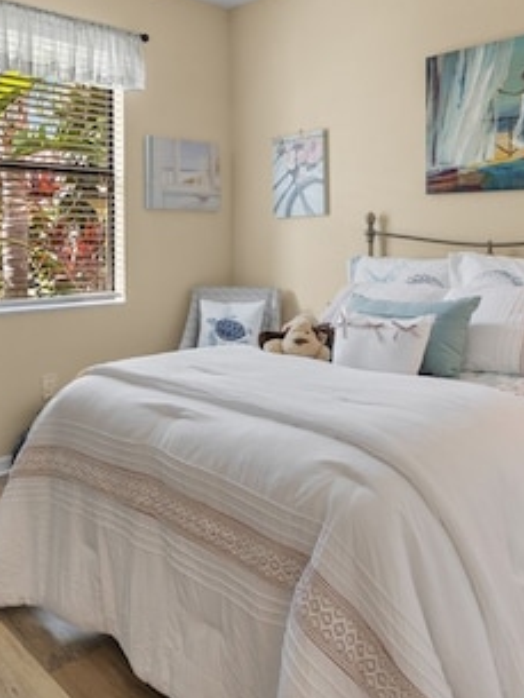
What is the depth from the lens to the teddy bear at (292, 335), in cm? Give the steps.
Edges: (260, 334), (333, 345)
Physical size across the line of sight ≈ 32.1 cm
Apparent size = √((333 − 260)² + (345 − 334)²) = 74 px
Focal length ≈ 660 px
Depth = focal length × physical size / apparent size = 660 × 32.1 / 74 = 286.3 cm
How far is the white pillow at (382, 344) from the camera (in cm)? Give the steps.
Edges: (334, 337), (426, 345)
Physical size across the line of sight ≈ 34.1 cm
Apparent size = √((426 − 334)² + (345 − 337)²) = 92 px
Depth = focal length × physical size / apparent size = 660 × 34.1 / 92 = 244.6 cm
